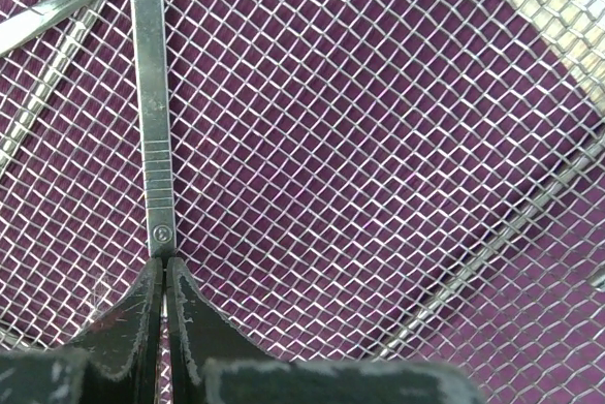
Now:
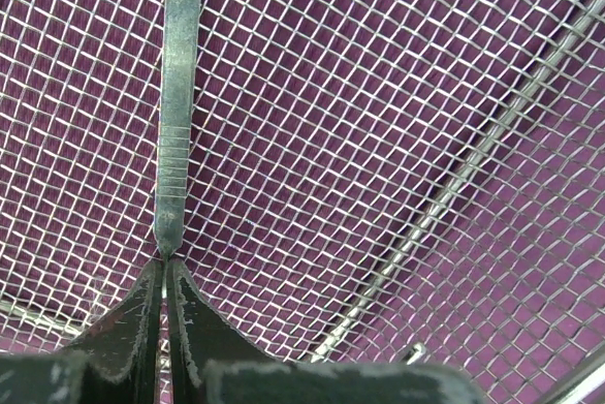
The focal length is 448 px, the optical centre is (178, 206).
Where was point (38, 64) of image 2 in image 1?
[92, 130]
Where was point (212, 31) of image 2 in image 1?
[250, 129]
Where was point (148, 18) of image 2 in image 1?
[197, 108]
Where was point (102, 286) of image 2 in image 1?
hidden
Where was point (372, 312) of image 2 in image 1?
hidden
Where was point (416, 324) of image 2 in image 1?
out of view
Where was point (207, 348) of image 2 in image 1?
on the gripper
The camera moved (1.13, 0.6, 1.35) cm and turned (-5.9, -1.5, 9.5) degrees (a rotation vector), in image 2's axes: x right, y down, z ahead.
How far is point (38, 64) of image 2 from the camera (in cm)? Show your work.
In image 1: (92, 130)
Lens distortion: small
Without the rotation = (92, 130) rotated by (5.9, 1.5, -9.5) degrees = (87, 97)
Shift in x = 87 − 38 = 49 px
Pixels from centre = 87 − 178 = -91 px
Depth = (focal length × move right − pixels from centre × move ahead) / shift = (448 × 1.13 − (-91) × 1.35) / 49 = (506.24 − (-122.85)) / 49 = 629.09 / 49 = 12.8 cm
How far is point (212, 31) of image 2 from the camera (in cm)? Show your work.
In image 1: (250, 129)
Lens distortion: small
Without the rotation = (250, 129) rotated by (5.9, 1.5, -9.5) degrees = (246, 68)
Shift in y = 68 − 31 = 37 px
Pixels from centre = 68 − 206 = -138 px
Depth = (focal length × move down − pixels from centre × move ahead) / shift = (448 × 0.6 − (-138) × 1.35) / 37 = (268.8 − (-186.3)) / 37 = 455.1 / 37 = 12.3 cm
